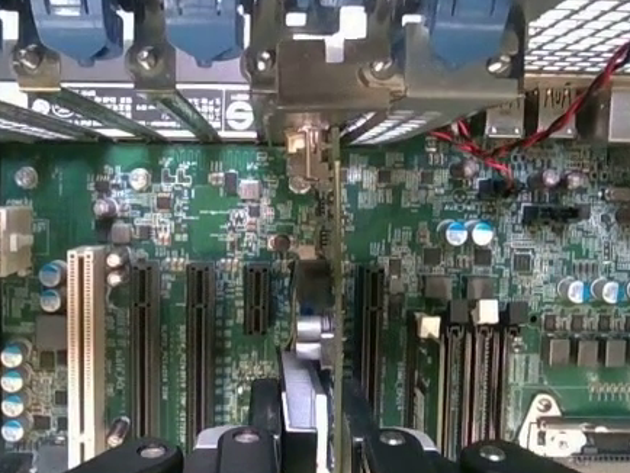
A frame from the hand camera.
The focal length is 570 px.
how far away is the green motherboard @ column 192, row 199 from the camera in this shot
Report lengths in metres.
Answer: Roughly 0.206 metres.
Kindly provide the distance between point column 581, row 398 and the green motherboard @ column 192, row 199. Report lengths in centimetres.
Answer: ~16.3 centimetres
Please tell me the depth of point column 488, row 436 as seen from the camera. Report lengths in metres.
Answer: 0.221 metres from the camera.
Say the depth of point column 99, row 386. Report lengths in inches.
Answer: I'd say 8.0 inches.
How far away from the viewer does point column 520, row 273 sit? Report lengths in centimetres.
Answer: About 21.8 centimetres from the camera.
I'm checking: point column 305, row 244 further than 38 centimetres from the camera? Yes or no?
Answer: No.
